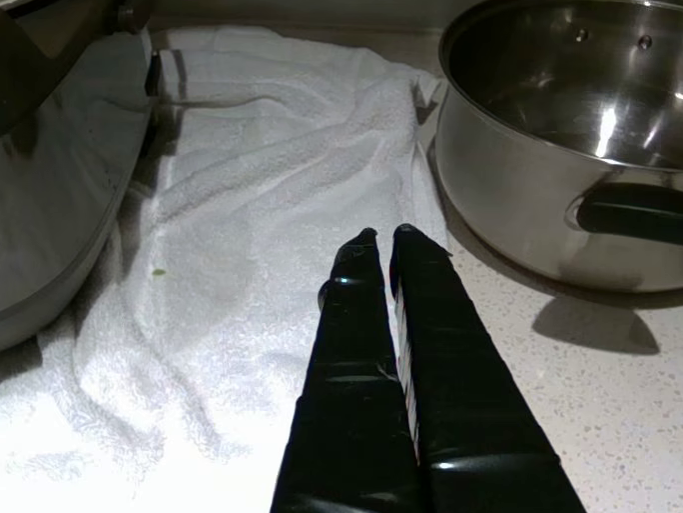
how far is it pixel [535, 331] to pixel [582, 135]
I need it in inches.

7

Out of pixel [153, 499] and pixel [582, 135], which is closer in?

pixel [153, 499]

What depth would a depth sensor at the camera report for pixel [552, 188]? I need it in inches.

13

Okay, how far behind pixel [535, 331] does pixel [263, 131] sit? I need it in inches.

5

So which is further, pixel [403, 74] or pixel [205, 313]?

pixel [403, 74]

